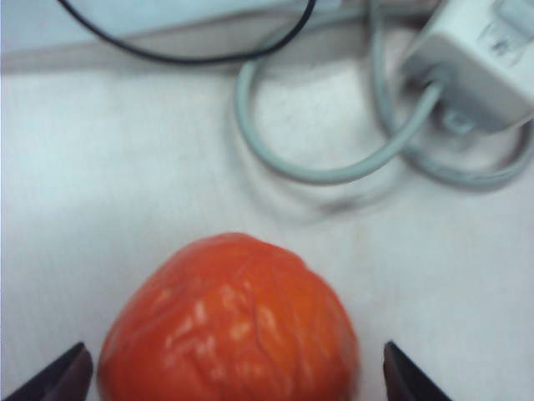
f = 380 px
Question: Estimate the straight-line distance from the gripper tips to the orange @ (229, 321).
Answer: 0.011 m

